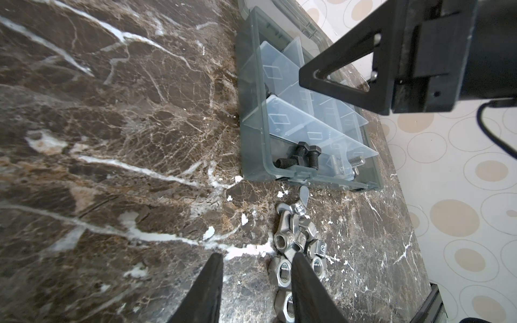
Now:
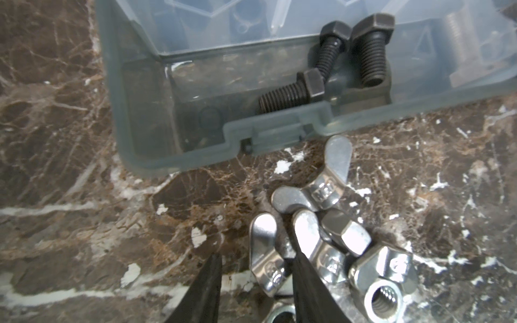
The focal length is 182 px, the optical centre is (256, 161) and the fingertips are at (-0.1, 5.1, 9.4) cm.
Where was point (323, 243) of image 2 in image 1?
[300, 231]
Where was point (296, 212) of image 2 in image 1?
[293, 214]
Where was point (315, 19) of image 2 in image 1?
[297, 138]
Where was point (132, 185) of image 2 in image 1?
[217, 180]
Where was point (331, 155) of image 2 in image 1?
[302, 194]
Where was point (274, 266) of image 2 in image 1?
[291, 234]
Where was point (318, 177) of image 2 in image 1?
[297, 201]
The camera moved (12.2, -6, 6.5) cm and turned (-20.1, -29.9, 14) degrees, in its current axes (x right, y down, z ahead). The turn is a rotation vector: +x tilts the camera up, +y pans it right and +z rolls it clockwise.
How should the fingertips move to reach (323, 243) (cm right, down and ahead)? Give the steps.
Same point in image 1: (300, 231)
Lens distortion: small
Without the rotation = (300, 231) rotated by (20.1, 29.9, -14) degrees = (434, 145)
Shift in x = 434 - 323 = 111 px
Pixels from centre = 434 - 256 = 178 px
Depth = (focal length * move right - pixels from centre * move ahead) / shift = (182 * 12.2 - 178 * 6.5) / 111 = (2220.4 - 1157) / 111 = 1063.4 / 111 = 9.6 cm
Right of the camera ~ 3.5 cm
Down from the camera ~ 4.1 cm
From the fingertips = (right, down, depth) - fingertips = (3.5, 4.1, 9.6) - (-0.1, 5.1, 9.4) = (3.6, -1.0, 0.2) cm
Between the fingers? maybe
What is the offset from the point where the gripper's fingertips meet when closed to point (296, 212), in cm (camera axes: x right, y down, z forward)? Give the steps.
Same point in image 1: (293, 214)
Lens distortion: small
Without the rotation = (293, 214) rotated by (20.1, 29.9, -14) degrees = (420, 126)
Shift in x = 420 - 296 = 124 px
Pixels from centre = 420 - 256 = 164 px
Depth = (focal length * move right - pixels from centre * move ahead) / shift = (182 * 12.2 - 164 * 6.5) / 124 = (2220.4 - 1066) / 124 = 1154.4 / 124 = 9.3 cm
Right of the camera ~ 2.1 cm
Down from the camera ~ 2.4 cm
From the fingertips = (right, down, depth) - fingertips = (2.1, 2.4, 9.3) - (-0.1, 5.1, 9.4) = (2.2, -2.7, -0.1) cm
Between the fingers? no
